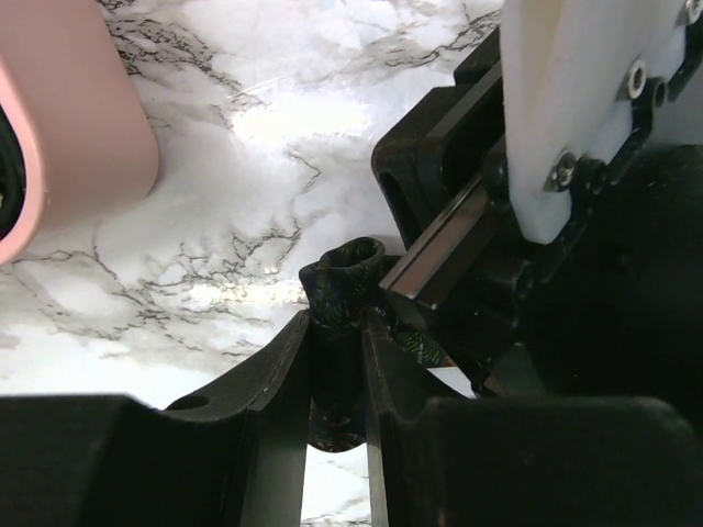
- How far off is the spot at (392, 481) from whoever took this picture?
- ~2.2 inches
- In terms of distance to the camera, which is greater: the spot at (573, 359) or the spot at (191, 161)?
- the spot at (191, 161)
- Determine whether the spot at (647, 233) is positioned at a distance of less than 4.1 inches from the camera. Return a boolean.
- true
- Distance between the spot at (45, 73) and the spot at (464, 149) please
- ~4.6 inches
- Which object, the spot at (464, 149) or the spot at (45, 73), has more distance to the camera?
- the spot at (45, 73)
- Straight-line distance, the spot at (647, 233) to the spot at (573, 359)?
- ~0.9 inches
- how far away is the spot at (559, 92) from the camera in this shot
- ~1.9 inches
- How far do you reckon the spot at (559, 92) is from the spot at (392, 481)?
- ~2.0 inches
